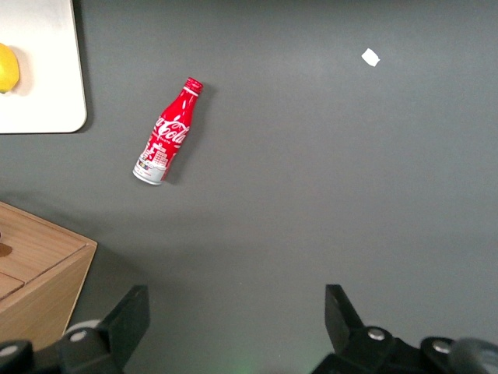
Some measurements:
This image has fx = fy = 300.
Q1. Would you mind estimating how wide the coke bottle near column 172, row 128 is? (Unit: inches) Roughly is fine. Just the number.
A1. 2

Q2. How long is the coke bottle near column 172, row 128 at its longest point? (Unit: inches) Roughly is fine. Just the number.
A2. 7

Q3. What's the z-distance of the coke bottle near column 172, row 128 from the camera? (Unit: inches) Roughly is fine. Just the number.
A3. 19

